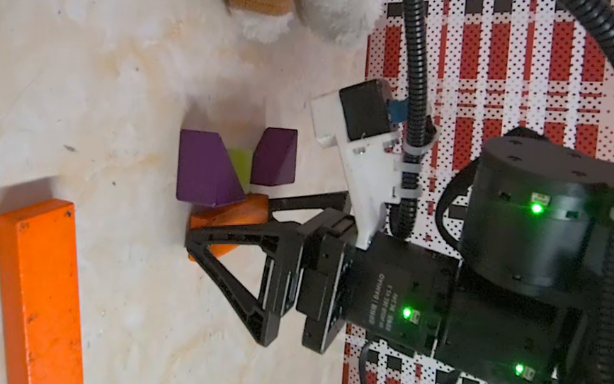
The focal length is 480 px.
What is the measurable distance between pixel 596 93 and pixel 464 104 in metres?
0.14

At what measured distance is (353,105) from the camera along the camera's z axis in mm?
289

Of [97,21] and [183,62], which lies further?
[183,62]

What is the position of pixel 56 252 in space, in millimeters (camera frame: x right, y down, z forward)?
(-107, 24, 194)

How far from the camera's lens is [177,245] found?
298mm

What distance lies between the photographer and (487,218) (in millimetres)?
249

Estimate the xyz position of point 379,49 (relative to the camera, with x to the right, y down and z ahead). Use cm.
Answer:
(9.9, -19.1, 68.3)

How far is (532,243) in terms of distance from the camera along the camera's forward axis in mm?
237

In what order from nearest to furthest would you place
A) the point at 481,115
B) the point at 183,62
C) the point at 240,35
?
1. the point at 183,62
2. the point at 240,35
3. the point at 481,115

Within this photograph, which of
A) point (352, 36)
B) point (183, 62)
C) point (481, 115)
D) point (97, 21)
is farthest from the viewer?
point (481, 115)

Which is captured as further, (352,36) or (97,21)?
(352,36)

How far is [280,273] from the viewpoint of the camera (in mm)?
270

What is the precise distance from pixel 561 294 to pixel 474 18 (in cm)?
47.9

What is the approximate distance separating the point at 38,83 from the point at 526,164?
22.4cm

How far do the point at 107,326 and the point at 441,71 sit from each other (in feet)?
1.78

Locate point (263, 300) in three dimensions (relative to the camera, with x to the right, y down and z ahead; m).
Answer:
(-0.027, 0.058, 0.283)

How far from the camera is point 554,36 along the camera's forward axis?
61.1 centimetres

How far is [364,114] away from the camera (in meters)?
0.29

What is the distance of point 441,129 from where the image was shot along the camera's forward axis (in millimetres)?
667

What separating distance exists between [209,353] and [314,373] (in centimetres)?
26.5

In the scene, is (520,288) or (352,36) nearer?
(520,288)

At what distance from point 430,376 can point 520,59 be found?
0.41 meters

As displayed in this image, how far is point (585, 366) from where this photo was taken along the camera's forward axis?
0.841 feet
